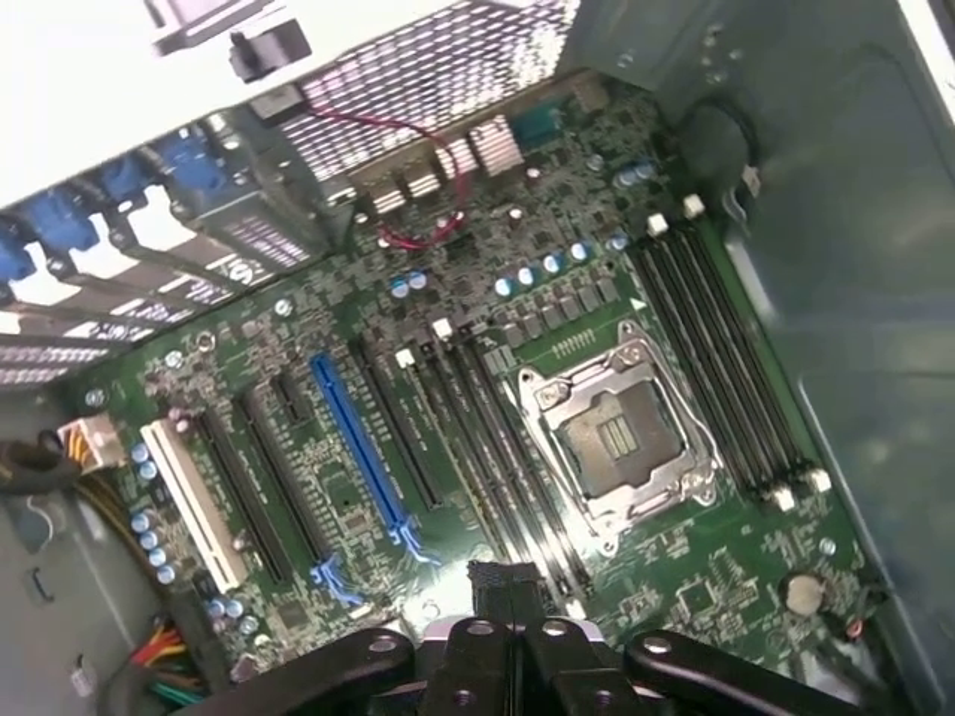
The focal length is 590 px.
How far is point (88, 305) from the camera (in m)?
0.208
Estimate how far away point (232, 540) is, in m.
0.283
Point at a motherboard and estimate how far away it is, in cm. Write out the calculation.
Pixel: (548, 388)
Endpoints: (208, 615), (760, 334)
Apparent size = sqrt((760 - 208)**2 + (615 - 334)**2) = 619 px
True size ~ 30.6 cm
Distance from the camera = focal length * true size / apparent size = 590 * 30.6 / 619 = 29.2 cm
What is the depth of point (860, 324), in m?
0.235
